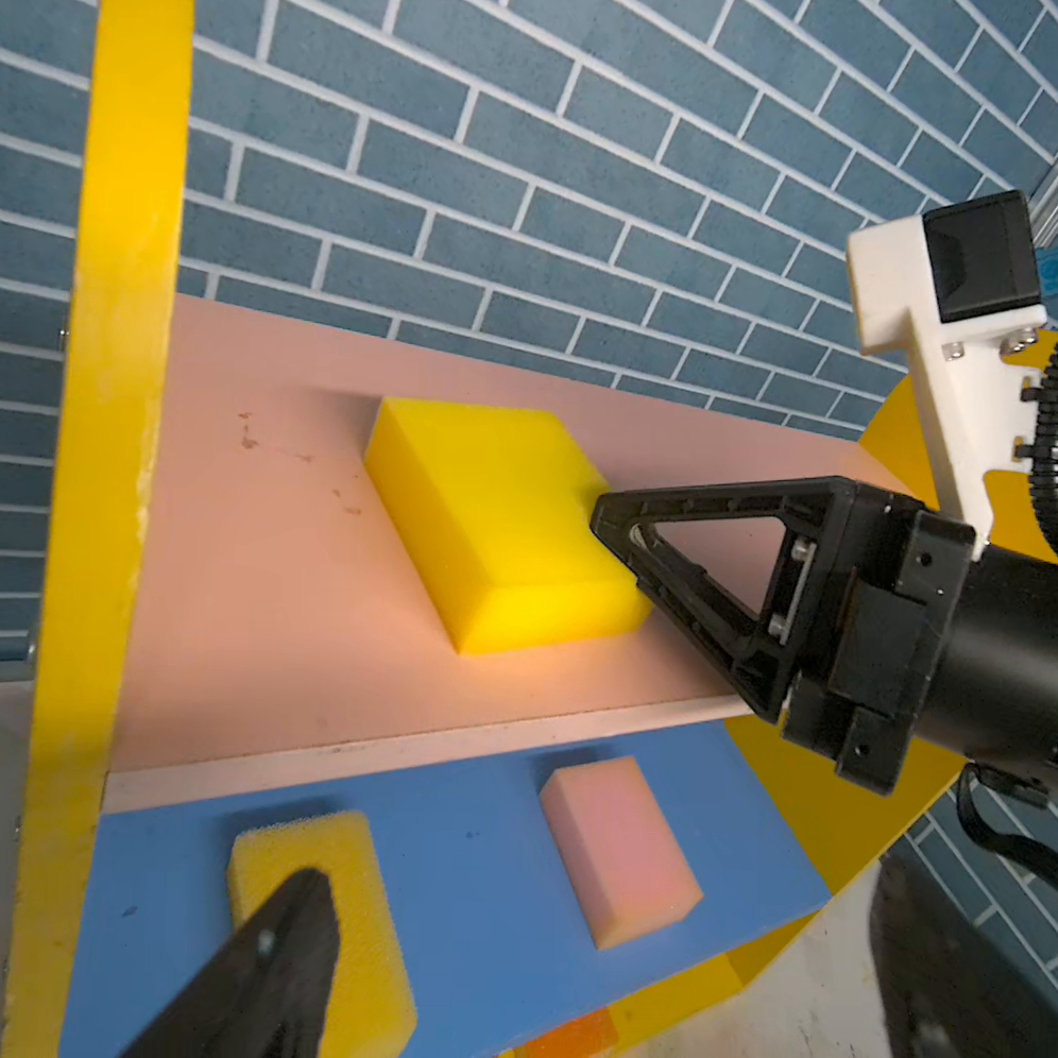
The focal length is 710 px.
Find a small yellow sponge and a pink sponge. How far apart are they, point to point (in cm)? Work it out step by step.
Small yellow sponge: pixel (491, 484), depth ≈ 21.9 cm
Pink sponge: pixel (626, 865), depth ≈ 45.2 cm
Gap in the image plane ≈ 23.1 cm
Depth gap = 45.2 - 21.9 = 23.3 cm
Straight-line distance = √(gap in the image plane² + depth gap²) = √(23.1² + 23.3²) = 32.8 cm
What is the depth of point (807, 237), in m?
0.69
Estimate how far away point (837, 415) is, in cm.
87.7
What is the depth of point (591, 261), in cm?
59.5
